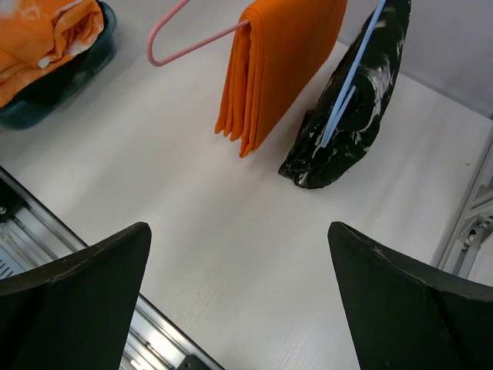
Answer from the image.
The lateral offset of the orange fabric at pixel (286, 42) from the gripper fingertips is 2.3 inches to the right.
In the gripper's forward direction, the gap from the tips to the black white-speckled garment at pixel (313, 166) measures 10.1 inches.
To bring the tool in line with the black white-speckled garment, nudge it right.
